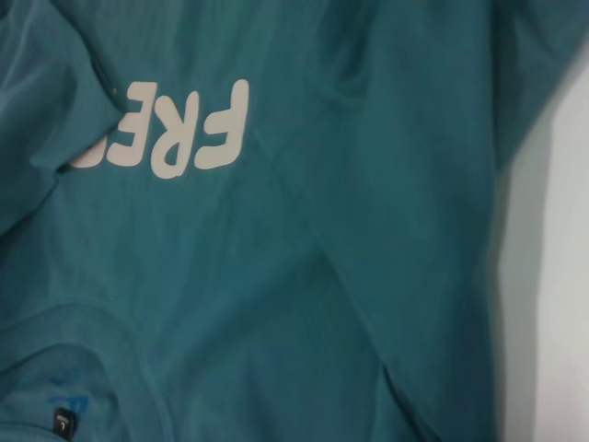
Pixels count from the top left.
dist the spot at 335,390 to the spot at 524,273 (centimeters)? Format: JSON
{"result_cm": 8.8}
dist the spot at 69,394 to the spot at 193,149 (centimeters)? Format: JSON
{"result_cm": 15.9}
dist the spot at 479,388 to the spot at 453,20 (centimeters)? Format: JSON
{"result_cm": 14.6}
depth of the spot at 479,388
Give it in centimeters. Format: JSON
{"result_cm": 19.9}
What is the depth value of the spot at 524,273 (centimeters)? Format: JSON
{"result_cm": 20.7}
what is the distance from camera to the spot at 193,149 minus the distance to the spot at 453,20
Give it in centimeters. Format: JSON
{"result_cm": 7.7}
